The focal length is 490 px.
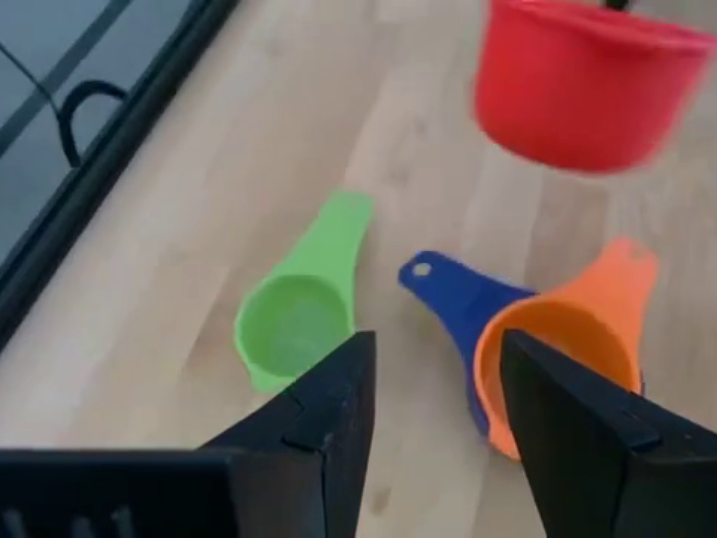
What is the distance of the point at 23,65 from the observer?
1682mm

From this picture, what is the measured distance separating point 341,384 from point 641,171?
35.0cm

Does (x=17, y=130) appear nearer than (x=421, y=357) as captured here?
No

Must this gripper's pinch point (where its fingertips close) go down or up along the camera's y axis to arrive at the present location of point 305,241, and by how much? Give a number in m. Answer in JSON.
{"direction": "up", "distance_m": 0.037}

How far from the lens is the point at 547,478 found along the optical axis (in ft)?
0.256

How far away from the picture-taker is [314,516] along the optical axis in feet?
0.189

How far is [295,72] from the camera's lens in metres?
0.405

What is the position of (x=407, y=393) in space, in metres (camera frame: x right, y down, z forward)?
(0.029, 0.073, 0.281)

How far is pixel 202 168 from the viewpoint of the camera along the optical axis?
0.366 m

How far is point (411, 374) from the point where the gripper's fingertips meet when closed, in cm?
18.3

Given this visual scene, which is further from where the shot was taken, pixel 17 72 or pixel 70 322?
pixel 17 72

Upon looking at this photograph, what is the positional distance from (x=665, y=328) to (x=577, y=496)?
0.887 ft

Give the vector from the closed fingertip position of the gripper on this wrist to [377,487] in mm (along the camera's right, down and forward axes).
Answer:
(-8, 98, 151)

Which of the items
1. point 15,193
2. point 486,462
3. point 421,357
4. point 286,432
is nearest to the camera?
point 286,432

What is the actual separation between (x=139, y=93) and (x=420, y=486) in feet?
1.124

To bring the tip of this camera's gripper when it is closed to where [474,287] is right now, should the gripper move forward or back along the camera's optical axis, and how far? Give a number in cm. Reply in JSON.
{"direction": "forward", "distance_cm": 15.1}

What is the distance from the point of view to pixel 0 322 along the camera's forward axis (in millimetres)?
306

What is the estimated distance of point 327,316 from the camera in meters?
0.296

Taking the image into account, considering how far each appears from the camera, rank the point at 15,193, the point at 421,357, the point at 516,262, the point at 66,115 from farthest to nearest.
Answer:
the point at 15,193 > the point at 66,115 > the point at 516,262 > the point at 421,357

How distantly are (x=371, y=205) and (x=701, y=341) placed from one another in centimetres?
22.4

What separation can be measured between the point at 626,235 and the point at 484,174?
0.107 m

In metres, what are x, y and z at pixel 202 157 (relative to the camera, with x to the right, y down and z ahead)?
(-0.115, -0.083, 0.370)

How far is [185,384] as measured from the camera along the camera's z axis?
0.960 feet

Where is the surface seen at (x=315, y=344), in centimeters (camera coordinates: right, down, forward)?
(-2.5, 4.6, 29.6)

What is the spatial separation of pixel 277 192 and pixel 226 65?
0.140 metres

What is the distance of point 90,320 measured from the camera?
315mm

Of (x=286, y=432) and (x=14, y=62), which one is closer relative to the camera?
(x=286, y=432)
